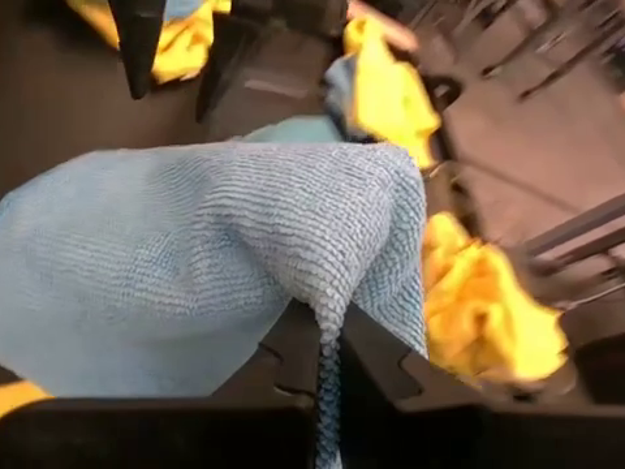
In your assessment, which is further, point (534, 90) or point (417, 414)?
point (534, 90)

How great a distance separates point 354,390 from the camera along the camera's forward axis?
0.08 m

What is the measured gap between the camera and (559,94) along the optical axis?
470.3cm

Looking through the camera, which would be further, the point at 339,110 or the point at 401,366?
the point at 339,110

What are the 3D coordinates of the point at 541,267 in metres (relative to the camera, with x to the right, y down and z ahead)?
(1.460, 0.215, 2.794)

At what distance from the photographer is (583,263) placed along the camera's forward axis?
2.88 metres

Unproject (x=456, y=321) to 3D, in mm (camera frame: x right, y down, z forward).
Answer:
(146, 89, 439)

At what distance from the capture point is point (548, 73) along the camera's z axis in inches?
175.77

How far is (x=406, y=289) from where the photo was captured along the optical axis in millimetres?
111

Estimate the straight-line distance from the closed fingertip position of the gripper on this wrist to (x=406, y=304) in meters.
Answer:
0.02

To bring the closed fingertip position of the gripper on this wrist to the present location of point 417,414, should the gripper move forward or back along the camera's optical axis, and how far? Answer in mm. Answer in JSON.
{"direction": "back", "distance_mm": 56}

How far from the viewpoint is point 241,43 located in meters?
0.25

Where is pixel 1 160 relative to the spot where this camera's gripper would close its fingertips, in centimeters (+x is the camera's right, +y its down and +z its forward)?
(-26.8, -8.2, 23.1)

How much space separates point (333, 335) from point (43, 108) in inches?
16.50

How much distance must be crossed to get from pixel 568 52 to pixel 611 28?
353mm

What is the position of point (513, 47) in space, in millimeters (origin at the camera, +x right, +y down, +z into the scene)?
(1991, -1856, 4317)

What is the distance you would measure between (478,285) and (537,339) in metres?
0.08

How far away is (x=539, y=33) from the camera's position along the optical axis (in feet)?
13.23

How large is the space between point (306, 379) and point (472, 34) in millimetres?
4905

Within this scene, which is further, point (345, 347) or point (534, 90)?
point (534, 90)

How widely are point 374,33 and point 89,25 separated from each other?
0.47 meters

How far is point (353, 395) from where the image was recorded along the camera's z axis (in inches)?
3.10

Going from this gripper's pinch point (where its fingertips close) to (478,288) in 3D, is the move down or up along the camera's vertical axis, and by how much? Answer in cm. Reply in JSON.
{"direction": "down", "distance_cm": 3.8}

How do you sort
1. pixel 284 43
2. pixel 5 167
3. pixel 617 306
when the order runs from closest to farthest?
pixel 5 167 → pixel 284 43 → pixel 617 306

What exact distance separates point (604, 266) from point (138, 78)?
322.5 cm

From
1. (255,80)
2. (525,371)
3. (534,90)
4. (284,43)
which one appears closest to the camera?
(525,371)

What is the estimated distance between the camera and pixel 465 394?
0.06 m
